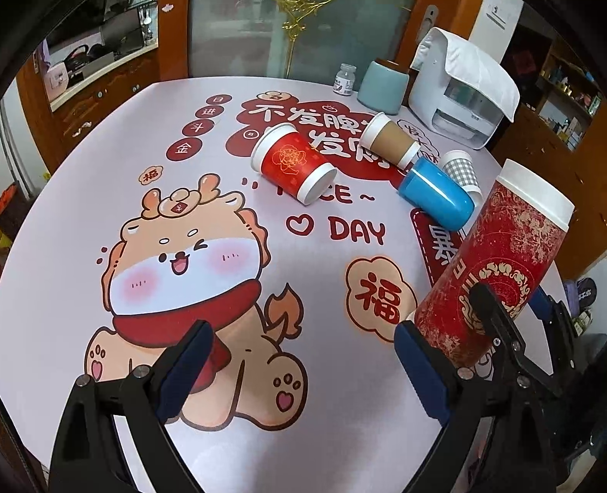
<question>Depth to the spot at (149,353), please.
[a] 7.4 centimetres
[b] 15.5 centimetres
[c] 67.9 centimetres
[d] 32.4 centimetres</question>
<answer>b</answer>
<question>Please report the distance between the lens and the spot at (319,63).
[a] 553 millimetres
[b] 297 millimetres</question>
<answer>a</answer>
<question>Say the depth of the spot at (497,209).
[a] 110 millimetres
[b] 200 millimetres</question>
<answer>a</answer>
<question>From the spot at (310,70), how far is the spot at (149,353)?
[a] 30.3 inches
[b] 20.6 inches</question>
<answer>a</answer>
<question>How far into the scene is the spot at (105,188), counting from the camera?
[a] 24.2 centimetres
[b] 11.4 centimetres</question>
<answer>a</answer>
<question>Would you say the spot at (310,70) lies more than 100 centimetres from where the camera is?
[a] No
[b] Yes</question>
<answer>a</answer>
